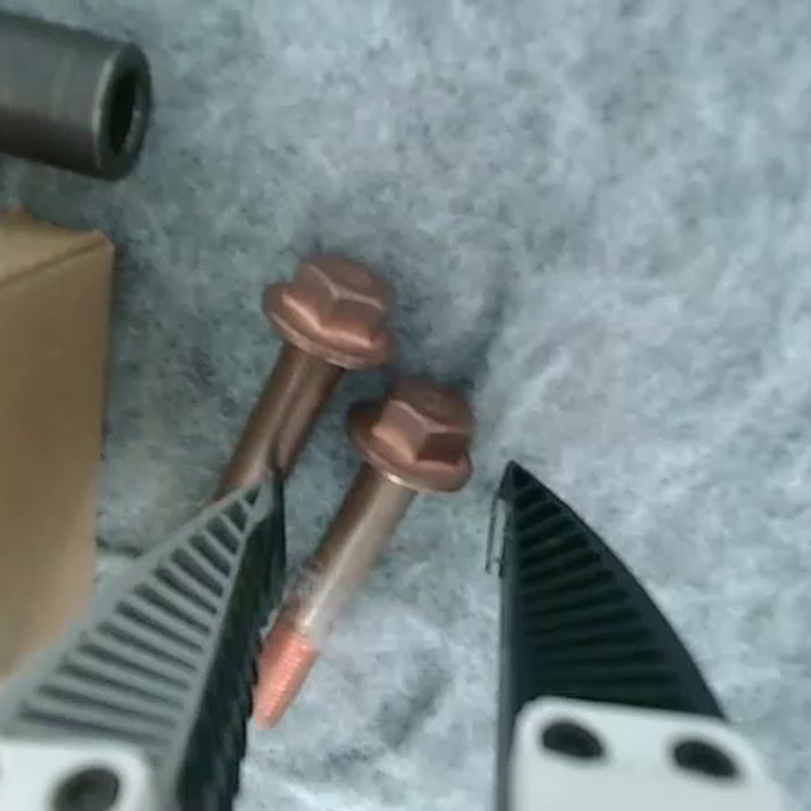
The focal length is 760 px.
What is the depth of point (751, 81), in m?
0.120
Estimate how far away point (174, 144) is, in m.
0.130
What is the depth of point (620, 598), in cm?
9.8
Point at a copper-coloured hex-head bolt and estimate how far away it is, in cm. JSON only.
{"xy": [326, 313], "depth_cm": 12.1}
